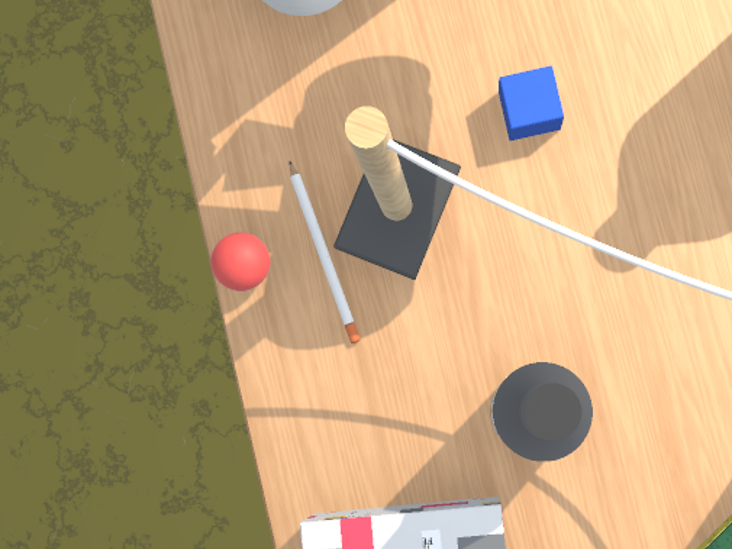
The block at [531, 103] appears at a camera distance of 0.805 meters.
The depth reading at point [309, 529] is 0.752 meters.
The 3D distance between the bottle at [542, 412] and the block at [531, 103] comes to 0.291 meters.
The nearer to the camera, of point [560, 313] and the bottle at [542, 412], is the bottle at [542, 412].
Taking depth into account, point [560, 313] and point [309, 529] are 0.239 meters apart.
